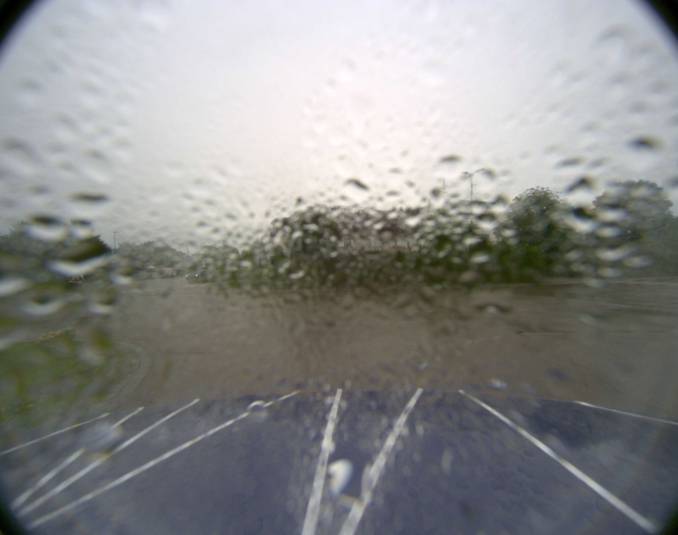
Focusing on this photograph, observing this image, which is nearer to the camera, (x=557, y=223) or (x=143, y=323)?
(x=143, y=323)

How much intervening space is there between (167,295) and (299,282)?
9512mm

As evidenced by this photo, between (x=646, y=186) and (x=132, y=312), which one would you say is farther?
(x=646, y=186)

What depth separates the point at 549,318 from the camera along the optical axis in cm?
725

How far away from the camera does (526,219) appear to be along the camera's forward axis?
22.7 meters

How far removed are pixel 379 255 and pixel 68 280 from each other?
27833 millimetres

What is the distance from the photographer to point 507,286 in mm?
16872

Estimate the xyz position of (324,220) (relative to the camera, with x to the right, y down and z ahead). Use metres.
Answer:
(-1.51, -4.61, 22.14)

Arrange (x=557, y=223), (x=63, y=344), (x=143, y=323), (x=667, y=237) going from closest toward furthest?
(x=63, y=344) < (x=143, y=323) < (x=557, y=223) < (x=667, y=237)

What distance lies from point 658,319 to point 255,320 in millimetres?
12174

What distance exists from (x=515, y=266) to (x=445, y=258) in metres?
5.14

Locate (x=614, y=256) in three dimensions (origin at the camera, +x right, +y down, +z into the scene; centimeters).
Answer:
(2197, -106, 1906)

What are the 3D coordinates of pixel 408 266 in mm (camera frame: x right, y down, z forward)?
(5231, -272, 18149)

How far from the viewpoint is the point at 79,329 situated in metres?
7.90

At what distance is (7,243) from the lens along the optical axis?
70.8 feet

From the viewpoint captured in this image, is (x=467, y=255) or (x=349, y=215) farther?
(x=349, y=215)

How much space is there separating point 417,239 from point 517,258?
27.3m

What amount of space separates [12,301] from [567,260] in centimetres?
4325

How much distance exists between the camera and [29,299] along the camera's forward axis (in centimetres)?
1699

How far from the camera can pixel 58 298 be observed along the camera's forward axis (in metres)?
17.6

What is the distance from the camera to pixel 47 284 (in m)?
21.3

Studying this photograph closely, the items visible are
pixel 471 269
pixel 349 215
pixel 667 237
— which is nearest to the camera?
pixel 471 269

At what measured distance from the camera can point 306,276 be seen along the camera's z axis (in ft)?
60.0
